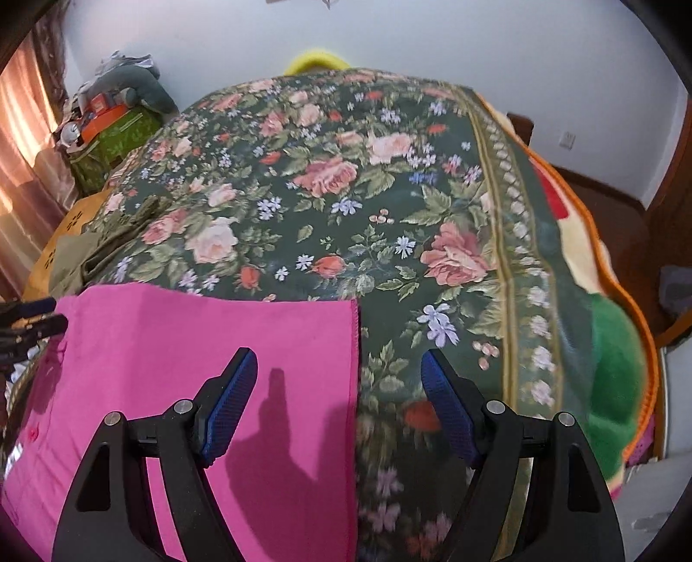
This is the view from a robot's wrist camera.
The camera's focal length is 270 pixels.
Order the surface at (501, 166) and the surface at (262, 95) by distance to the camera: which is closest?

The surface at (501, 166) is nearer.

Is it more than 300 millimetres from the camera to the surface at (174, 333)? Write 1 for yes and 0 for no.

0

please estimate depth for the surface at (364, 140)

Its depth is about 270 millimetres.

The surface at (262, 95) to the surface at (153, 130), how far?

They're about 1282 millimetres apart.

